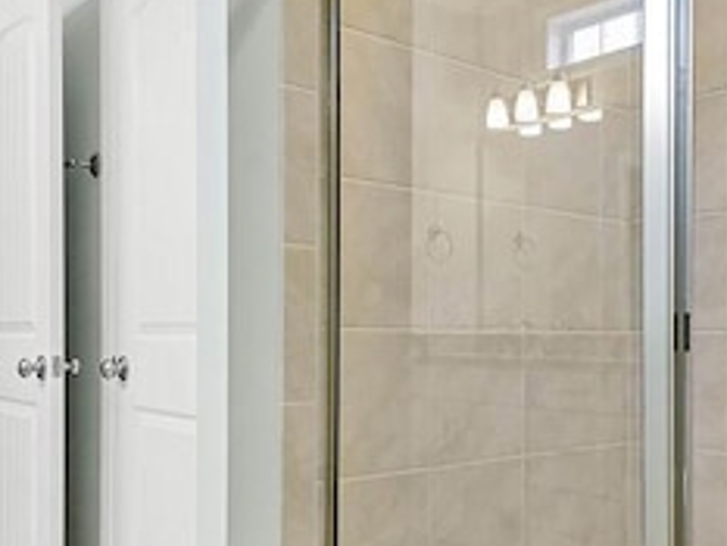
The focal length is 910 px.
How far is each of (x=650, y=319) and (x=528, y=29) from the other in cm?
78

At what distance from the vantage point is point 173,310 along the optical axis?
7.22 ft

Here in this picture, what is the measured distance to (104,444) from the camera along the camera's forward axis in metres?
2.46

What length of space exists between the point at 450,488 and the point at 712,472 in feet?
2.47

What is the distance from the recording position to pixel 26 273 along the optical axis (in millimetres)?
2605

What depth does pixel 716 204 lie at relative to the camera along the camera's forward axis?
2.11 m

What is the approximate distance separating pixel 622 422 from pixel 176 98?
54.4 inches

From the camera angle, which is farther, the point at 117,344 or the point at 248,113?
the point at 117,344

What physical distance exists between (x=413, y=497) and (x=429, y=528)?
70mm

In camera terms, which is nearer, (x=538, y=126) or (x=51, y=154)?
(x=538, y=126)

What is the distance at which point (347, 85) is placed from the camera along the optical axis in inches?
68.4

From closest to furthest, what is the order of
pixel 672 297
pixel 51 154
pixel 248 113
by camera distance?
pixel 672 297, pixel 248 113, pixel 51 154

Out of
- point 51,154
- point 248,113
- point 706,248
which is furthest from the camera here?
point 51,154

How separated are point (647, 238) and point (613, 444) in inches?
16.2

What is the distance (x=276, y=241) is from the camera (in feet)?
5.43

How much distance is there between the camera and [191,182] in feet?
7.10

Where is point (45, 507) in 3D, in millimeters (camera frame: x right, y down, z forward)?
(-817, 613, 2420)

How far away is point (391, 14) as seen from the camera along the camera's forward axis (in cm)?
177

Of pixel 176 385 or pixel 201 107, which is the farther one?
pixel 176 385

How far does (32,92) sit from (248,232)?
1.26m

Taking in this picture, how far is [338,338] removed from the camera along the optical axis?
67.6 inches

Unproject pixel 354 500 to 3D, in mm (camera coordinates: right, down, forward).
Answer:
(-13, 429, 1693)

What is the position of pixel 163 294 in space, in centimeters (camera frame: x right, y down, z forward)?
(-47, 6, 225)
